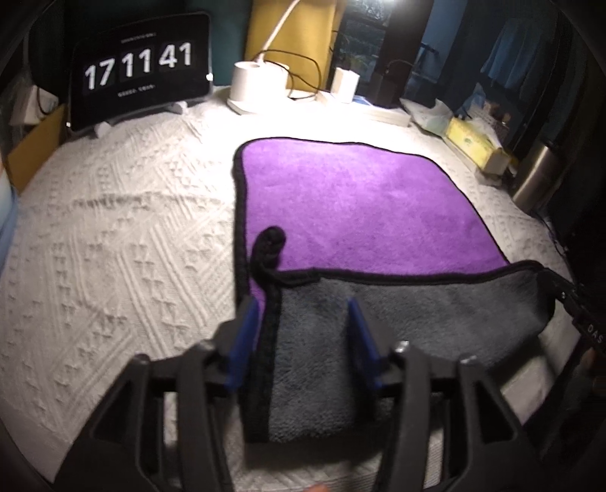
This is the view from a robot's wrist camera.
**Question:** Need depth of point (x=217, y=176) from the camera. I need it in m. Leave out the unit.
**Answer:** 0.199

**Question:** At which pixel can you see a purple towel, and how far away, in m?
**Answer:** (x=352, y=204), 0.202 m

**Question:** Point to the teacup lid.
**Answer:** no teacup lid visible

